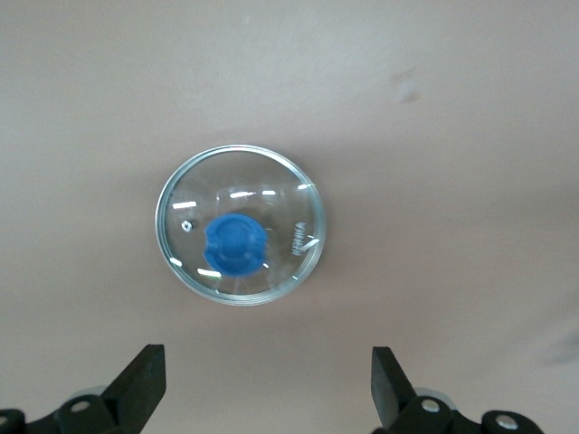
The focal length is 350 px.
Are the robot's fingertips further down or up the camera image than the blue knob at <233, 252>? Down.
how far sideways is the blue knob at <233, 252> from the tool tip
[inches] 2 in left.
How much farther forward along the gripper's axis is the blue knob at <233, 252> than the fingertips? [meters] Approx. 0.17 m.
